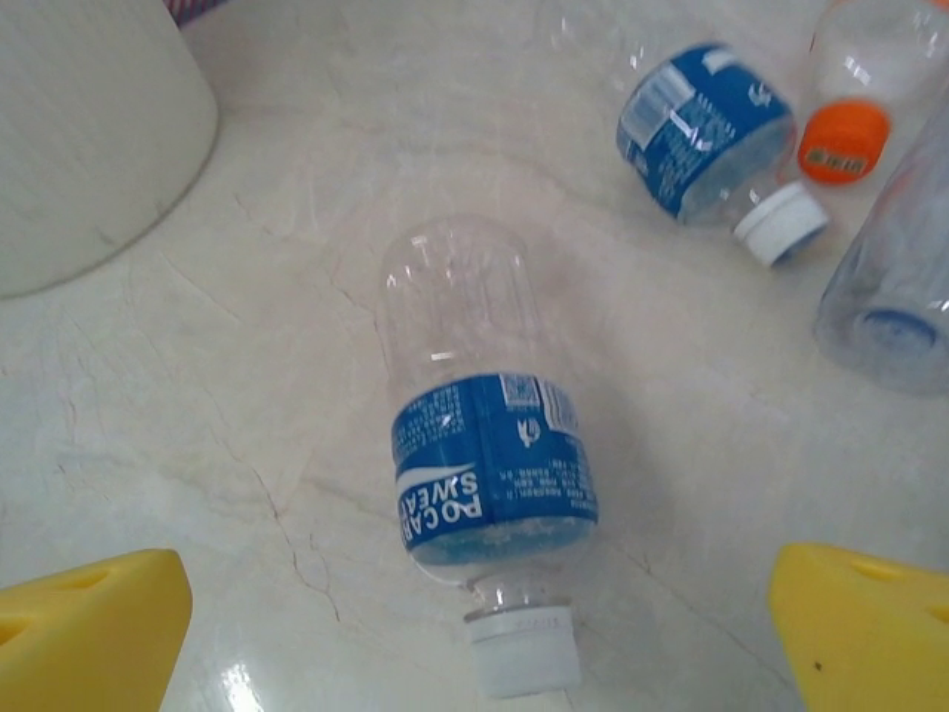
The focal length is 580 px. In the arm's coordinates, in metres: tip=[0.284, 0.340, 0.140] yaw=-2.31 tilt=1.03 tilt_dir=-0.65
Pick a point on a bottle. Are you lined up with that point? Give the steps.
Bottle: pixel (498, 511)
Spot straight below the gripper: (522, 639)
Gap right in the image: about -0.003 m
Gap up in the image: about 0.030 m
Image right, in the arm's axes = (cos(yaw), sin(yaw)) = (cos(-2.31), sin(-2.31)) = (-0.674, -0.739)
Image up, in the arm's axes = (-sin(yaw), cos(yaw)) = (0.739, -0.674)
Move = gap right * image right + gap up * image up = -0.003 * (-0.674, -0.739) + 0.030 * (0.739, -0.674) = (0.024, -0.018) m
Target = tip + move = (0.284, 0.340) + (0.024, -0.018) = (0.308, 0.322) m
Distance to move = sqrt(0.024^2 + (-0.018)^2) = 0.030 m
Lined up (within 0.02 m)? 0.030 >= 0.02, so no
